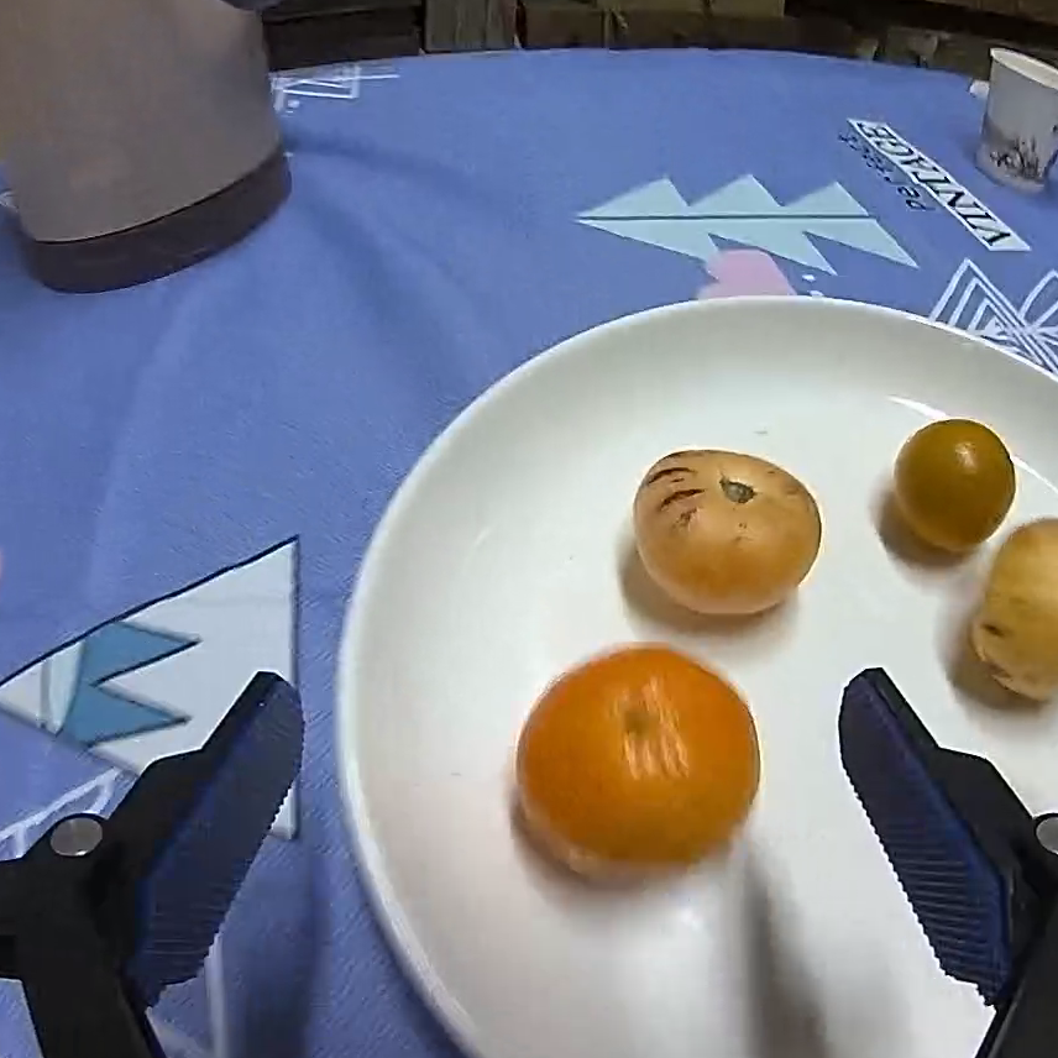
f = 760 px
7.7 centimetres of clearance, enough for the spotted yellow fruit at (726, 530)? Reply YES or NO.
YES
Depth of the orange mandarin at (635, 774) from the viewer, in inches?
It's roughly 5.0 inches from the lens.
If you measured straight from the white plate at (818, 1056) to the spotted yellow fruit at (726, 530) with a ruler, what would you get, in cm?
Best guess: 12.3 centimetres.
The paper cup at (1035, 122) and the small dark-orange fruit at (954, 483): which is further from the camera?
The paper cup is more distant.
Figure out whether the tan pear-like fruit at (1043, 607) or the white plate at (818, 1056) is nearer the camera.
the white plate
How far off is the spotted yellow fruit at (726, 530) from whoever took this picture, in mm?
Looks like 173 millimetres.
